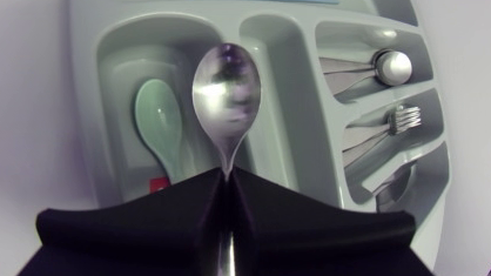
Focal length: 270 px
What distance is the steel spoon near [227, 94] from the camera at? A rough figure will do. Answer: ~10 cm
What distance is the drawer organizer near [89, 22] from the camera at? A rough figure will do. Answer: ~10 cm
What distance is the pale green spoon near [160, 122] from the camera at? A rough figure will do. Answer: ~13 cm
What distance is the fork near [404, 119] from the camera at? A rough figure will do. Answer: ~26 cm
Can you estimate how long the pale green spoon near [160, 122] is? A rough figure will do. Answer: ~4 cm
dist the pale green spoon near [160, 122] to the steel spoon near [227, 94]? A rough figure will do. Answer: ~5 cm
